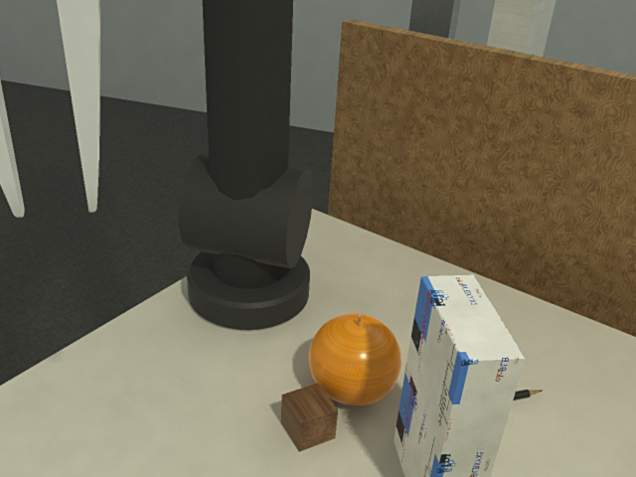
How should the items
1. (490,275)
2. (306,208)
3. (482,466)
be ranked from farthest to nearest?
(490,275), (306,208), (482,466)

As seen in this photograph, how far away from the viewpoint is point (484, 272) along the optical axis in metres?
0.862

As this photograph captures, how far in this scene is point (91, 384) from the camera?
584 mm

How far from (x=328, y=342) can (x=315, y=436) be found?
78 millimetres

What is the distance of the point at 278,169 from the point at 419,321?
22.0 cm

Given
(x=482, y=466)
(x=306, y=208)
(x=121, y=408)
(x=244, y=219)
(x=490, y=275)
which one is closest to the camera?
(x=482, y=466)

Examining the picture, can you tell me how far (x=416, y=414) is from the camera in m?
0.482

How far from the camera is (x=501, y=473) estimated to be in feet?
1.738

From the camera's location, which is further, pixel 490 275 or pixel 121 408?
pixel 490 275

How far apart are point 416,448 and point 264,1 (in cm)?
36.9

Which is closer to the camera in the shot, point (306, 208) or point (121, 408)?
point (121, 408)

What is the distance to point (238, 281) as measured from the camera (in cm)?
66.2

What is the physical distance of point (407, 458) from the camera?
1.670 ft

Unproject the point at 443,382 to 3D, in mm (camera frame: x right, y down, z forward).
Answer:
(81, 93, 422)

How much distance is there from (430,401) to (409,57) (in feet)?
1.605

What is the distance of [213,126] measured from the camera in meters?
0.588

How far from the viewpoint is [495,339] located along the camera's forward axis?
1.337 feet

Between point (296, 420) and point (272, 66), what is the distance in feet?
0.979

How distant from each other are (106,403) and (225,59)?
0.319m

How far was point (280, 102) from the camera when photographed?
0.579 m

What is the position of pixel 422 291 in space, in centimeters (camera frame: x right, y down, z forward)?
(7.4, 3.8, 46.1)

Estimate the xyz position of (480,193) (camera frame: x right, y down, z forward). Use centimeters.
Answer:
(20.3, -5.7, 82.0)

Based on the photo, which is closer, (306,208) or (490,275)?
(306,208)
